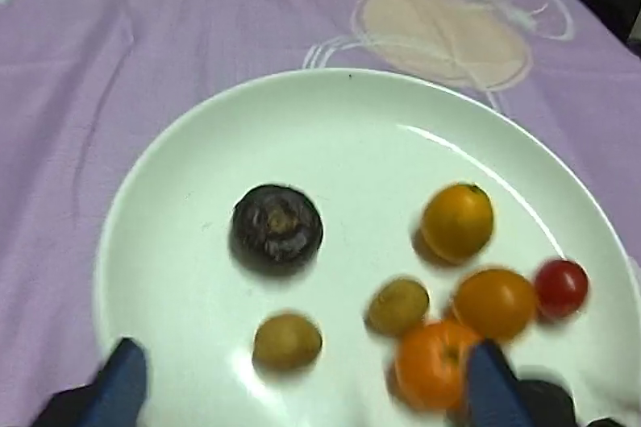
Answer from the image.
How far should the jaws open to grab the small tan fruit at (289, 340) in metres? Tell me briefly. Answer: roughly 0.026 meters
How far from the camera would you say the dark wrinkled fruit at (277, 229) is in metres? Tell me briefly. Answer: Looks like 0.211 meters.
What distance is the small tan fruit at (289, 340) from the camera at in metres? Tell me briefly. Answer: Roughly 0.182 meters from the viewpoint.
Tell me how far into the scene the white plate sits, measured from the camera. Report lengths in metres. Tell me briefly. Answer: 0.215 meters, roughly.
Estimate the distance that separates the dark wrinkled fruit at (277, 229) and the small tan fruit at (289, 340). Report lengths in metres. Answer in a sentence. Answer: My estimate is 0.050 meters.
